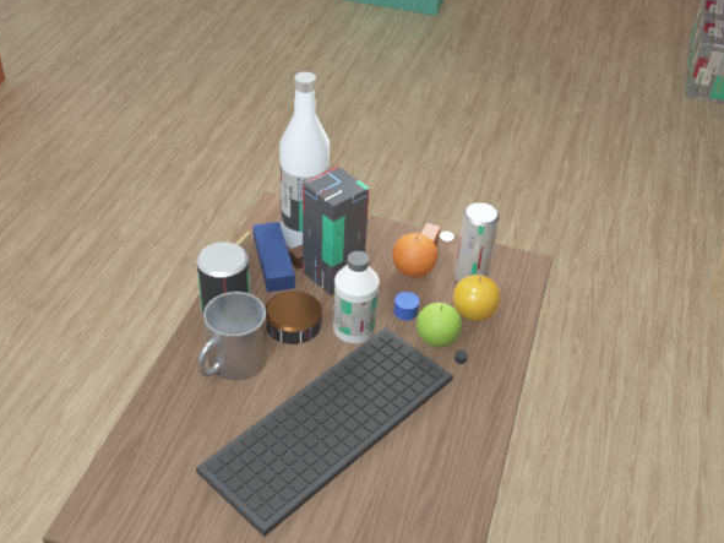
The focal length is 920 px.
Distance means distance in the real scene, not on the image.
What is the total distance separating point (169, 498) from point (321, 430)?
21.2 centimetres

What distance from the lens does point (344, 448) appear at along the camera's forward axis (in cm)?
119.6

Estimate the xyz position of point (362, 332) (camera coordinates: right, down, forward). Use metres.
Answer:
(0.000, 0.089, 1.343)

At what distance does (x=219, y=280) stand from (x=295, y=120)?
0.871 ft

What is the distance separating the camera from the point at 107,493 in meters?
1.148

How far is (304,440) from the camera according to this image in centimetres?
120.1

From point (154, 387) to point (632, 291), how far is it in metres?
1.753

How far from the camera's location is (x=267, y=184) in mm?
2956

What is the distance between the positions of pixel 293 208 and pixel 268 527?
529 mm

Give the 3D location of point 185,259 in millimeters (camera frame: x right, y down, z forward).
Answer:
(-516, -36, 2676)

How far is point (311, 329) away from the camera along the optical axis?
4.385 feet

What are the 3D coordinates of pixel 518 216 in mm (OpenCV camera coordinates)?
(490, -173, 2893)

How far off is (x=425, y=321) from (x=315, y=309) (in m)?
0.163

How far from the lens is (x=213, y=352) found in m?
1.268

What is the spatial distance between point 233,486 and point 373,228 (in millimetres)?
559

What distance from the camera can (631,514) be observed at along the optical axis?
2.116 m

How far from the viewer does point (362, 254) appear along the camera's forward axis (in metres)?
1.290

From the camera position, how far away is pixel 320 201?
1.327 meters
